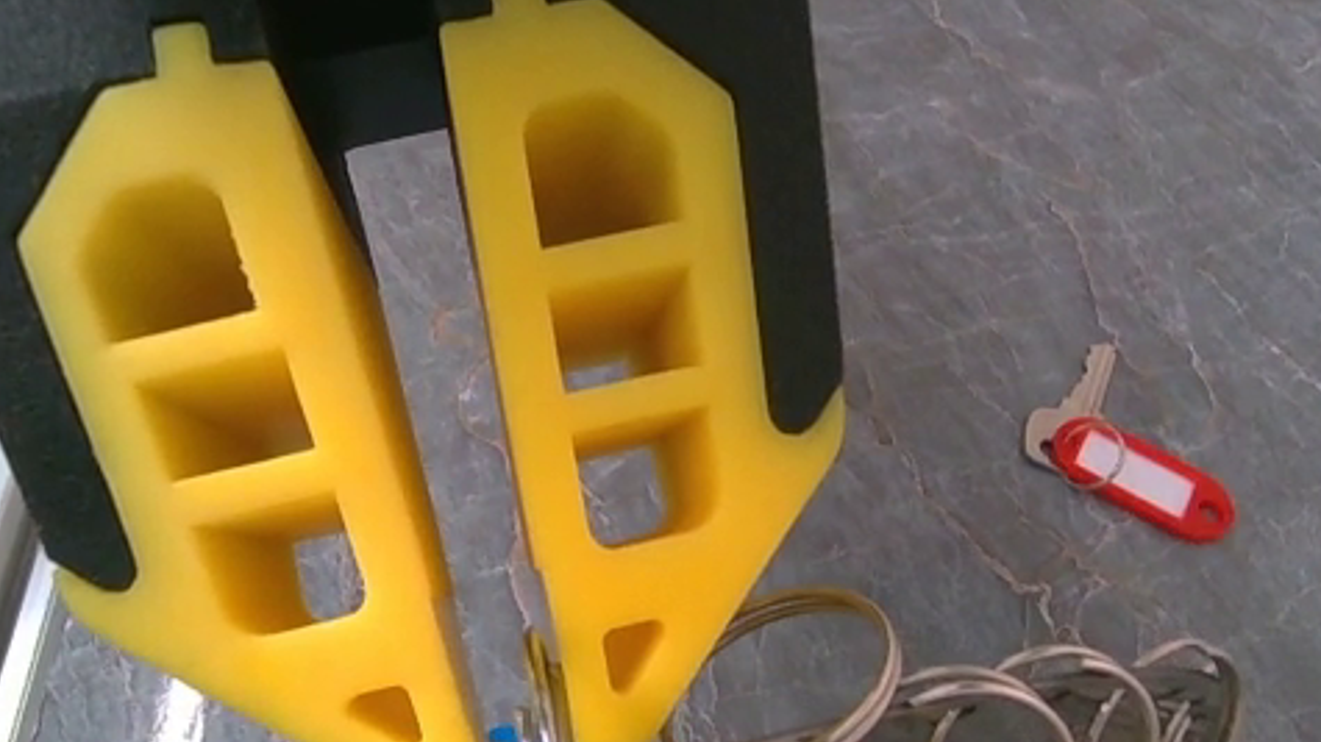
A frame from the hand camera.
If the camera were level and pointing due south, would the glossy red-tagged key @ (x=1124, y=471) be toward the west or east?
(1) east
(2) west
2
Turn this picture through a half turn: is the glossy red-tagged key @ (x=1124, y=471) then on the left or right of it?
(1) right
(2) left
2
